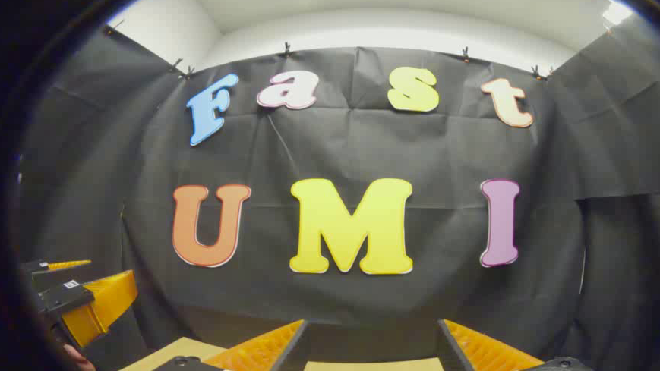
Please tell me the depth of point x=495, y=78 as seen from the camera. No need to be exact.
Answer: approx. 75 cm
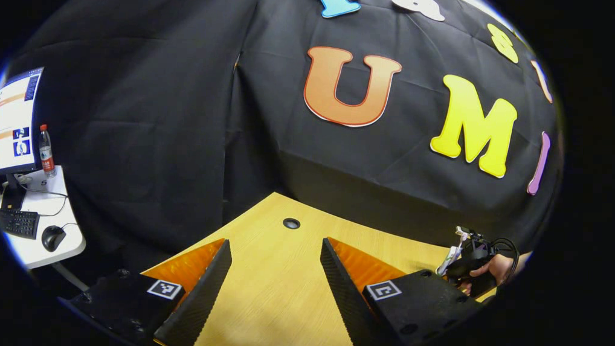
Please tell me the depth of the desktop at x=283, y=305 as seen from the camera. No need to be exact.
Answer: approx. 27 cm
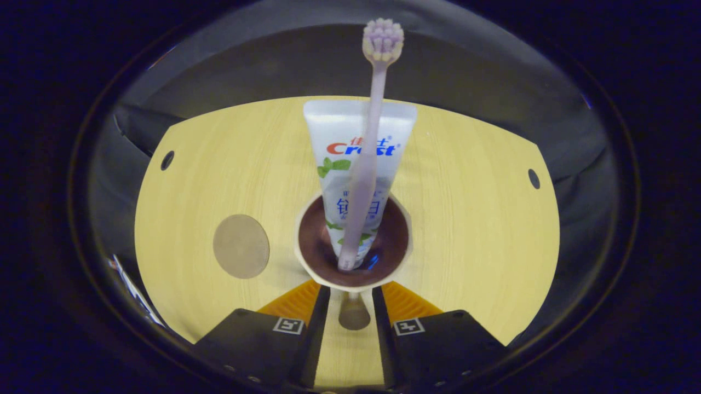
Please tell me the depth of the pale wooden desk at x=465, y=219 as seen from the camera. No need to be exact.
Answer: approx. 25 cm
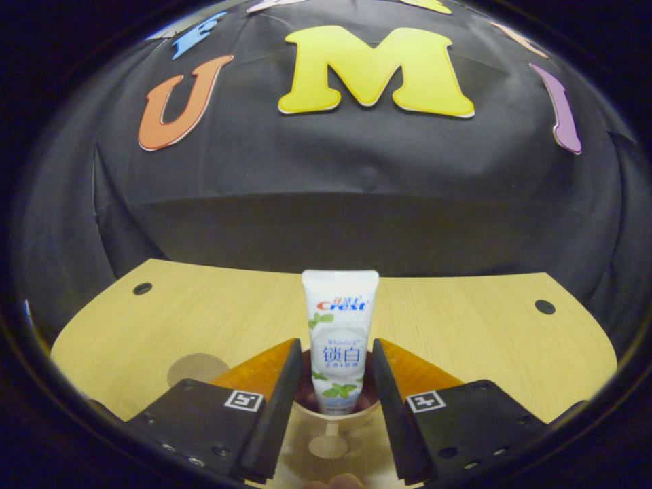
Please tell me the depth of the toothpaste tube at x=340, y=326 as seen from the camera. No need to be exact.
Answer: approx. 11 cm
